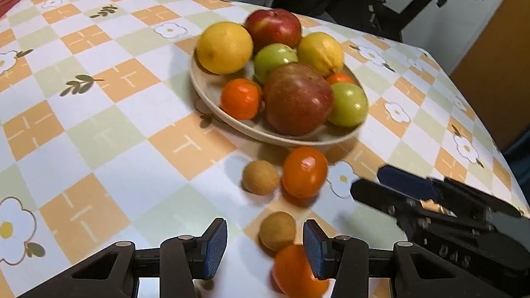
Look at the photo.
Query: After rotating the image a quarter turn to the left, would the lemon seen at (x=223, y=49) sit above or below the green round fruit seen at (x=350, y=108)?
Result: Below.
Query: If this photo were placed immediately to the left of another photo, would the green round fruit seen at (x=350, y=108) be closer to the join than to this photo's outer edge?
Result: Yes.
